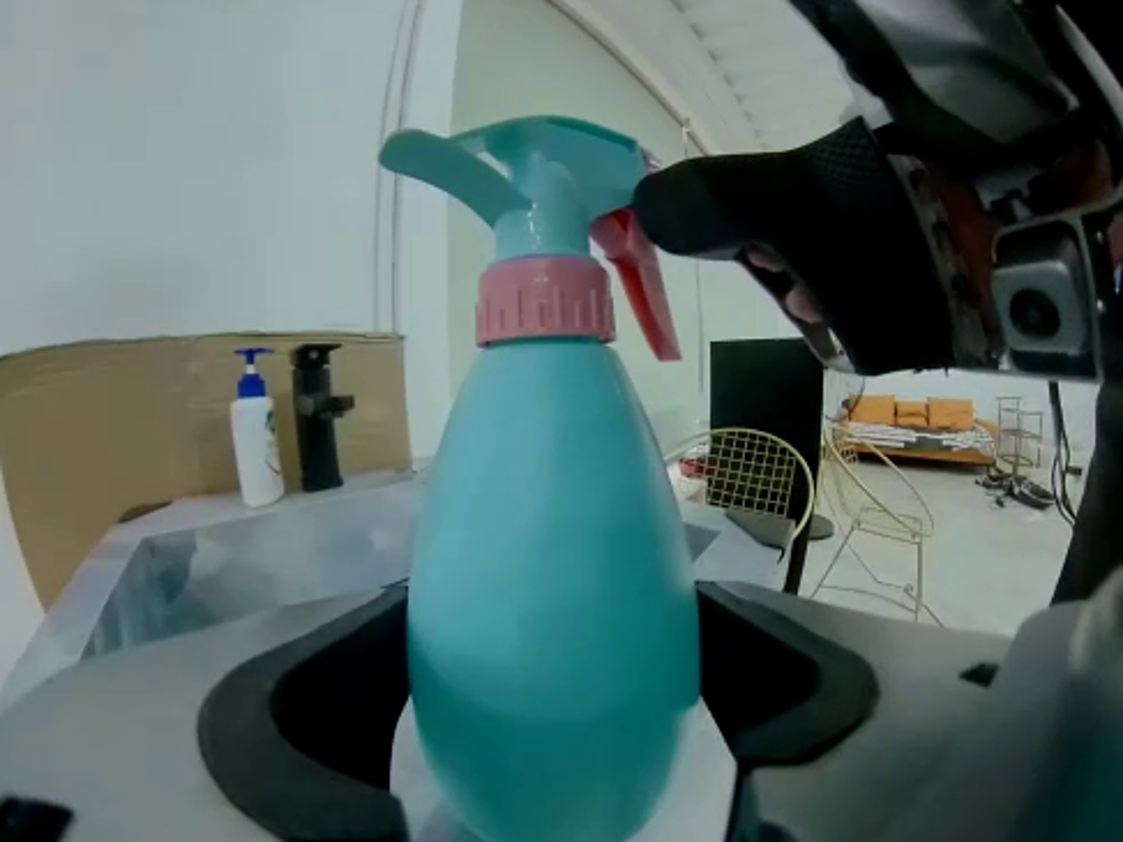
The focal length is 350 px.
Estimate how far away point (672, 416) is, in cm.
196.3
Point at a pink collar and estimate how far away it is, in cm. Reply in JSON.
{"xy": [543, 303], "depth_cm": 6.5}
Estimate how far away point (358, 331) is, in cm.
53.0
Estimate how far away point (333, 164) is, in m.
0.459
